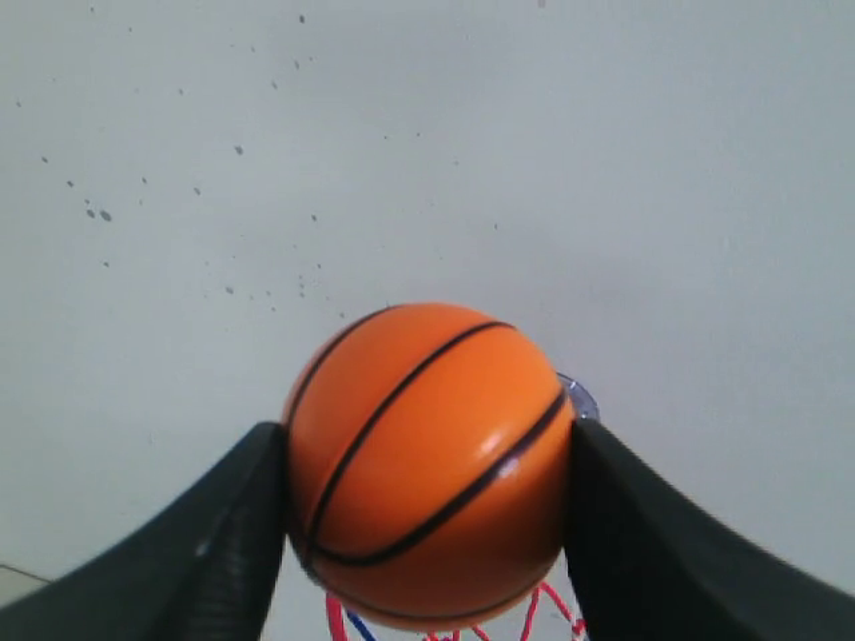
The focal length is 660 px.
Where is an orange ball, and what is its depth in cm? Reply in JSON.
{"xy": [429, 419], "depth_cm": 9.6}
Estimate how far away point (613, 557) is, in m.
0.087
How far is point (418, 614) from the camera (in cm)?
10.0
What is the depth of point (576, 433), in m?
0.110
